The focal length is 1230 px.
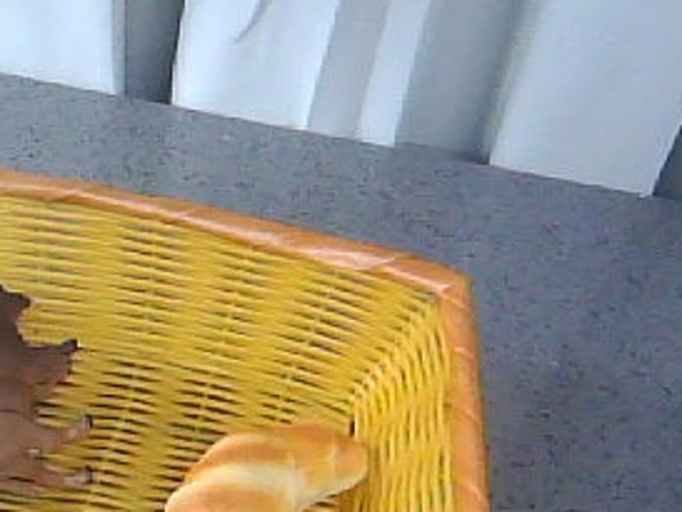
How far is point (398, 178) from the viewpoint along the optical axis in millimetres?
681

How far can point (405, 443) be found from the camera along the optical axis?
0.48 meters

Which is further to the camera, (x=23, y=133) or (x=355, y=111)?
(x=355, y=111)

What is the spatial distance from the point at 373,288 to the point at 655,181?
26.9 cm

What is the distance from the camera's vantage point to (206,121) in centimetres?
68.1

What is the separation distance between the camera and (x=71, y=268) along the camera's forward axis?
50.9cm

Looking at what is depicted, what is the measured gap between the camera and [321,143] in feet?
2.26

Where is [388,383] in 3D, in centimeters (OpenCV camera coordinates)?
(2.0, 5.4, 51.7)

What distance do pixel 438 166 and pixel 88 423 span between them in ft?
0.97

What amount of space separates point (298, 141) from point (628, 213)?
0.624ft

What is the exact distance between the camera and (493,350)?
0.59 meters

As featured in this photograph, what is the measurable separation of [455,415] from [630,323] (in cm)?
19.8

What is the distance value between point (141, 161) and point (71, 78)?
7.6 centimetres

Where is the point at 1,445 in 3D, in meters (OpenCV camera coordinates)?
(-0.126, 0.070, 0.448)

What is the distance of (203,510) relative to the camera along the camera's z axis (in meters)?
0.43

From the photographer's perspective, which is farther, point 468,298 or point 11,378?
point 468,298

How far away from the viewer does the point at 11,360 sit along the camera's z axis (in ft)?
1.54

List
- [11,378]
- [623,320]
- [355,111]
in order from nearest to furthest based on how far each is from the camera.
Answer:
1. [11,378]
2. [623,320]
3. [355,111]

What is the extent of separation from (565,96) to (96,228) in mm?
292

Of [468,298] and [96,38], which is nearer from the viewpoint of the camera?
[468,298]

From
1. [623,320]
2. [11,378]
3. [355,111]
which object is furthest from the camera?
[355,111]

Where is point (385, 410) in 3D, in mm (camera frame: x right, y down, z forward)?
(19, 64, 507)

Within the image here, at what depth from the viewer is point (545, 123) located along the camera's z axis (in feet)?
2.27
